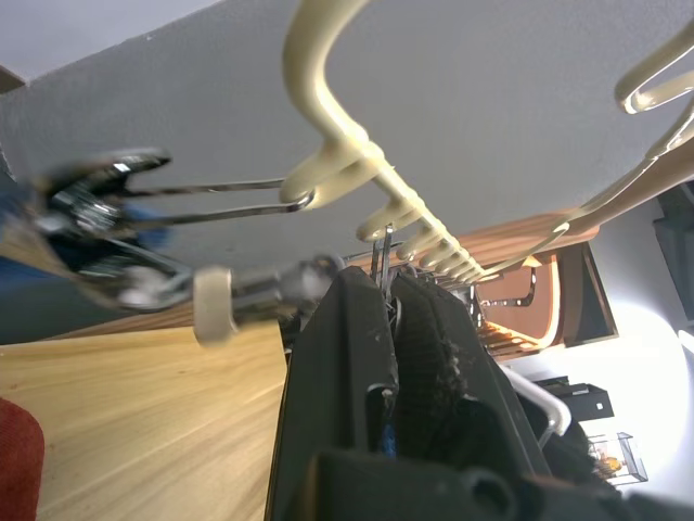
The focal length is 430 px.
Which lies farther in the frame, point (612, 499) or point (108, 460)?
point (108, 460)

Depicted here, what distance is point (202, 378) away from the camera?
1.355 feet

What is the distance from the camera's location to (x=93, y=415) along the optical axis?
29.5 cm

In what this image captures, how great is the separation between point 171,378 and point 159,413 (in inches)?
1.43

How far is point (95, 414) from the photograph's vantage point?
0.976ft

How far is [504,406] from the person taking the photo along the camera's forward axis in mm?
63

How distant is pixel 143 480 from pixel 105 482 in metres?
0.03

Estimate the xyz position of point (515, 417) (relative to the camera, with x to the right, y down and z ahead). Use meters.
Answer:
(0.025, 0.023, 0.064)

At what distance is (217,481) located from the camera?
0.37 meters

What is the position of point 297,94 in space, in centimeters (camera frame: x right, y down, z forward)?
(-1.0, -3.4, 8.7)

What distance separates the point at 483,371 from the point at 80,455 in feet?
1.00

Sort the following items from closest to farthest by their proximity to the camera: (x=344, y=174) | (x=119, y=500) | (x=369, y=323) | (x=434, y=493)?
(x=434, y=493) → (x=369, y=323) → (x=344, y=174) → (x=119, y=500)

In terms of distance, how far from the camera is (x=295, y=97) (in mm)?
87

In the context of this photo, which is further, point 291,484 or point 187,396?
point 187,396

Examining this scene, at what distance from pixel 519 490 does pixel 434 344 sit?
25mm

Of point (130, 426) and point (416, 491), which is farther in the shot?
point (130, 426)

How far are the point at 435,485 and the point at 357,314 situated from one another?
29 mm

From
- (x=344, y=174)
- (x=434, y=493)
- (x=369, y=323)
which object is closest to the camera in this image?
(x=434, y=493)

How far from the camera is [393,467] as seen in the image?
5.0cm

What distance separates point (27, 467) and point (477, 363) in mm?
268

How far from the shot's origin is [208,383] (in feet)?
1.38

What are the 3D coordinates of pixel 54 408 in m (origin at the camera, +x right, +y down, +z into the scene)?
(-0.188, 0.093, 0.273)

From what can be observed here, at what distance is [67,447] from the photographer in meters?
0.27
